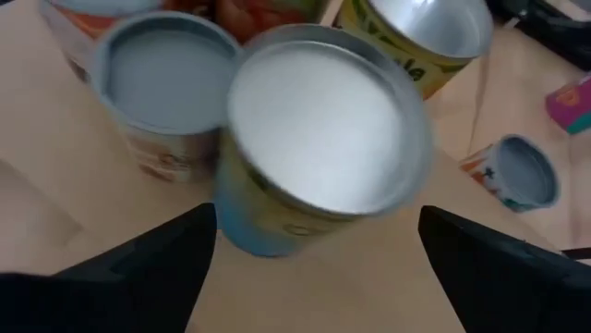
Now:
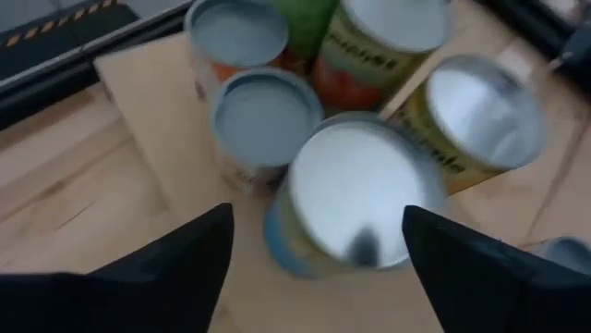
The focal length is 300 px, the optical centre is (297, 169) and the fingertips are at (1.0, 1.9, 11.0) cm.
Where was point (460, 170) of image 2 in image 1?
[420, 75]
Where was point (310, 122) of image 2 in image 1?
[233, 63]
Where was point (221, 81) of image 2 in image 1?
[96, 37]
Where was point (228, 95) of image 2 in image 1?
[114, 57]
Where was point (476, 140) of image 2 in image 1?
[428, 37]
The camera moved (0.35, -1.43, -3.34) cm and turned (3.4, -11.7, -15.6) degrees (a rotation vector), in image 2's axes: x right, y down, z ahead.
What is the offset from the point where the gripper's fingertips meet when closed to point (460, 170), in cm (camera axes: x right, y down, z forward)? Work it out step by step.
Same point in image 1: (420, 75)
Lens distortion: small
Corrected for the turn = (420, 75) rotated by (-3.4, 11.7, 15.6) degrees = (518, 133)
Shift in x = 518 - 460 = 58 px
Pixels from centre = 518 - 297 = 221 px
Depth = (focal length × move right - pixels from centre × move ahead) / shift = (300 × 0.35 - 221 × (-3.34)) / 58 = (105 - (-738.14)) / 58 = 843.14 / 58 = 14.5 cm
Right of the camera = (x - centre x) × depth / focal length = (460 - 297) × 14.5 / 300 = 7.9 cm
Down from the camera = (y - centre y) × depth / focal length = (170 - 169) × 14.5 / 300 = 0.0 cm
From the fingertips = (right, down, depth) - fingertips = (7.9, 0.0, 14.5) - (1.0, 1.9, 11.0) = (6.9, -1.9, 3.5) cm
Would the fingertips close on that exact spot? no
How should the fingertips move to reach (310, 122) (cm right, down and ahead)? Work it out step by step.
Same point in image 1: (233, 63)
Lens distortion: small
Corrected for the turn = (233, 63) rotated by (-3.4, 11.7, 15.6) degrees = (322, 79)
Shift in y = 79 - 122 = -43 px
Pixels from centre = 79 - 169 = -90 px
Depth = (focal length × move down - pixels from centre × move ahead) / shift = (300 × (-1.43) - (-90) × (-3.34)) / (-43) = (-429 - 300.6) / (-43) = -729.6 / (-43) = 17.0 cm
Right of the camera = (x - centre x) × depth / focal length = (310 - 297) × 17.0 / 300 = 0.7 cm
Down from the camera = (y - centre y) × depth / focal length = (122 - 169) × 17.0 / 300 = -2.7 cm
From the fingertips = (right, down, depth) - fingertips = (0.7, -2.7, 17.0) - (1.0, 1.9, 11.0) = (-0.3, -4.6, 6.0) cm
Would the fingertips close on that exact spot? no
